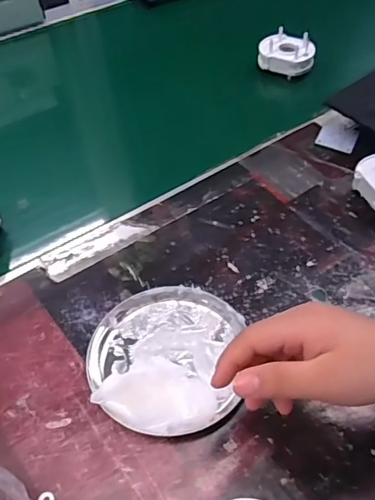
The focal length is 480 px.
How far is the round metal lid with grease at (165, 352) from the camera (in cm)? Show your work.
Edge pixels: (93, 333), (241, 332)
Real size ≈ 11.7 cm
Size in pixels = √((241 − 93)² + (333 − 332)²) = 148 px
Distance = focal length × real size / size in pixels = 480 × 11.7 / 148 = 37.9 cm
